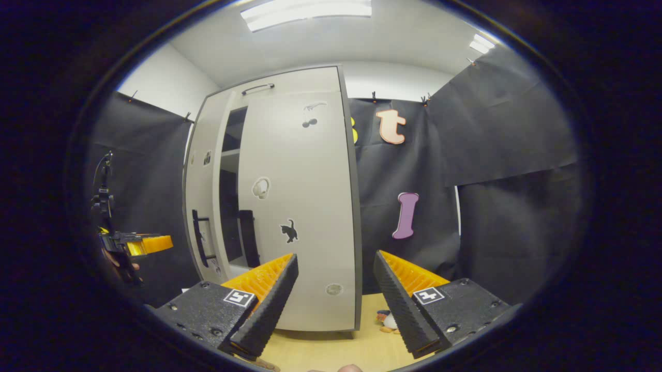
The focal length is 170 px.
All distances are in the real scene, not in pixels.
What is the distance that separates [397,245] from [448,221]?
381 mm

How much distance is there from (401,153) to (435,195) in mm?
368

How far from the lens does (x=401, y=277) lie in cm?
10.0

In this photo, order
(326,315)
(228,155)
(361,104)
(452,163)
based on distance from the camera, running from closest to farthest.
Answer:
(326,315) < (228,155) < (452,163) < (361,104)

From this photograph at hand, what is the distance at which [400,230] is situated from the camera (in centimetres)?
89.7

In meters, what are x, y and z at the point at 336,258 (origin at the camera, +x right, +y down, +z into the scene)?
(0.011, 0.171, 0.337)

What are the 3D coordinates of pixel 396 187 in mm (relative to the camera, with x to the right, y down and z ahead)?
(377, -15, 919)

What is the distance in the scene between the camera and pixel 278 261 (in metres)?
0.130

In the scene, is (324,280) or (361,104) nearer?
(324,280)

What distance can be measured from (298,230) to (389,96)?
1258mm

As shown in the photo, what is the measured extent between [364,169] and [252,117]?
68.6 centimetres

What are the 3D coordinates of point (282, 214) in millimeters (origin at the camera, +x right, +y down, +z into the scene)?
(-108, 62, 345)

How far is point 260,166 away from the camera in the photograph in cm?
35.7

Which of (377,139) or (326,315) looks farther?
(377,139)

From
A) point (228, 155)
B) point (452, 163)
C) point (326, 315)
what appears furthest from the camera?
point (452, 163)

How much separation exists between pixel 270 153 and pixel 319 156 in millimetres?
116

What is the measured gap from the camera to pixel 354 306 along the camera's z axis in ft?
1.050

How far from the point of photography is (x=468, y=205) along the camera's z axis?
2.210 ft

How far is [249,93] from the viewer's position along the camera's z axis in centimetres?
44.5

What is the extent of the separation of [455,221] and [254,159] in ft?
3.751

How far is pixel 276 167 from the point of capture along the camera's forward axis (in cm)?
35.7

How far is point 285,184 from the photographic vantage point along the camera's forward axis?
0.352 m

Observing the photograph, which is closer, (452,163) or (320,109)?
(320,109)
